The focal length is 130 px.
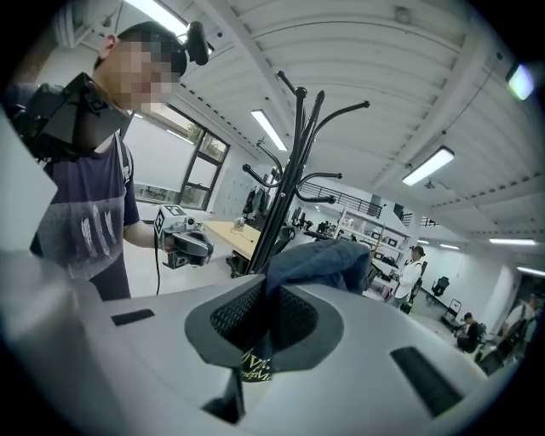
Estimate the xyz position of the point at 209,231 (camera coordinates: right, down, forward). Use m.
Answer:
(-0.821, 0.227, 1.618)

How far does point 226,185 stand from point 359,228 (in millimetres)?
3658

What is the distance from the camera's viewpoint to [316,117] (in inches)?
13.40

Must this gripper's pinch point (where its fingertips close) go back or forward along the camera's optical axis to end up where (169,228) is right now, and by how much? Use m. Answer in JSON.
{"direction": "forward", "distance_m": 0.161}

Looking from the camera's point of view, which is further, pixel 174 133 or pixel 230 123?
pixel 230 123

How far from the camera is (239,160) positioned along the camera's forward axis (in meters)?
3.931

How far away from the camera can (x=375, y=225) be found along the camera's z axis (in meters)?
2.564

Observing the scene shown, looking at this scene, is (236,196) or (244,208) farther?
(244,208)

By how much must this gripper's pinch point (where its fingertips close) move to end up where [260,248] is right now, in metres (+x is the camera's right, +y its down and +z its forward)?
(-0.024, 0.051, 0.277)

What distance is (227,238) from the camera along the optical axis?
4.933ft

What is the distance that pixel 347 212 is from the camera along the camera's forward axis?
2809 mm

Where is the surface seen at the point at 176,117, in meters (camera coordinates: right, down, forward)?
(-2.042, -2.119, 2.026)

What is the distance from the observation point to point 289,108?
1.701 meters

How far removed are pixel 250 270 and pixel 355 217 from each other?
316.8cm

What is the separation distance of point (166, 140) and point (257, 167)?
3.206 meters

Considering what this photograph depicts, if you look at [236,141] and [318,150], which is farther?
[236,141]

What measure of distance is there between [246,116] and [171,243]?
9.729ft

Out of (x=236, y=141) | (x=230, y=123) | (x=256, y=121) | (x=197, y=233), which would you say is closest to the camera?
(x=197, y=233)

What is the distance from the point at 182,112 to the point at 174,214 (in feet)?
10.744

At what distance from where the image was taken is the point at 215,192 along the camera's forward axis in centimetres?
373.3

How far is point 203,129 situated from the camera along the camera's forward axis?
266.5cm

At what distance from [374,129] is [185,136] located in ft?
12.108

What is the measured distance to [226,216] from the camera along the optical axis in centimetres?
379.8

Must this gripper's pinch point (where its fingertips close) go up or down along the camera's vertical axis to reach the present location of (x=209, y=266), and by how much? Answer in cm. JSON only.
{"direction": "down", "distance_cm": 85.9}

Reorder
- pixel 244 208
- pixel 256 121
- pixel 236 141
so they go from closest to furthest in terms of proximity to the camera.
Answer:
pixel 256 121 < pixel 236 141 < pixel 244 208

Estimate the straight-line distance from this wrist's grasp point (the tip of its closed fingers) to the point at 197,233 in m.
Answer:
0.269

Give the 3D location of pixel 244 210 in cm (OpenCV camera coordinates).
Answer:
(-96.5, -13.2, 477.6)
